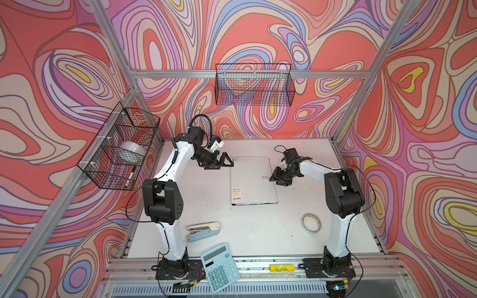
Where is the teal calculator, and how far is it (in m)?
(221, 270), 0.726 m
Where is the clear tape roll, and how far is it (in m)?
(303, 228), 0.846 m
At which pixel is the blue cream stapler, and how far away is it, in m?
(201, 232), 0.819 m
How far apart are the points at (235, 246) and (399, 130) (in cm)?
85.8
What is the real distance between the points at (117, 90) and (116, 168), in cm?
37.0
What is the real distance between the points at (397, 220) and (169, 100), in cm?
126.6
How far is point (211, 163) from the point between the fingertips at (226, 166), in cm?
10.5
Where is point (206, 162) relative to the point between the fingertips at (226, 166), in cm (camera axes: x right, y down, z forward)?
-7.7, -2.0, -8.2
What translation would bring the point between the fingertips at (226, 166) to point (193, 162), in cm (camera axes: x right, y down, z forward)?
-11.7, -2.5, -14.1
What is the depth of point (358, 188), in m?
0.561
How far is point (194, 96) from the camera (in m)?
1.042
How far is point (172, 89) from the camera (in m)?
1.003
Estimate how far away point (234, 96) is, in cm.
104.3
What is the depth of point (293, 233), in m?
0.845
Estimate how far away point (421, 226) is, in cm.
67.4
